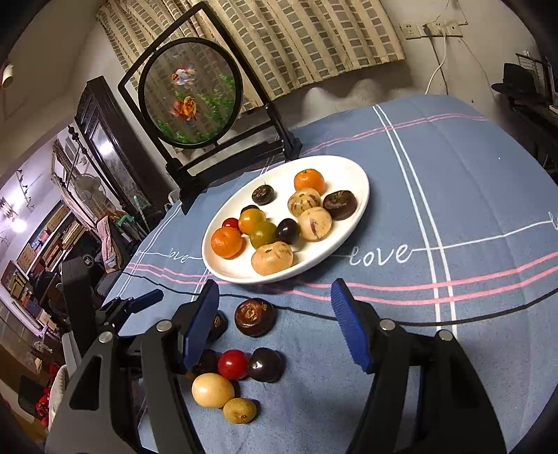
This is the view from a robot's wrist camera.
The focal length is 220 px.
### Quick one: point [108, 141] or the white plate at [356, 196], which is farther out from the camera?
point [108, 141]

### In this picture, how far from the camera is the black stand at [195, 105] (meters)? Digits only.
0.429

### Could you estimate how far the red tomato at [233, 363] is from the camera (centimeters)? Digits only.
16.0

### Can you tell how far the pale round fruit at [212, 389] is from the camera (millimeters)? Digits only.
139

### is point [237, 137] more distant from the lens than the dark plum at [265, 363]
Yes.

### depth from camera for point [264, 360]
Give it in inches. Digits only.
6.0

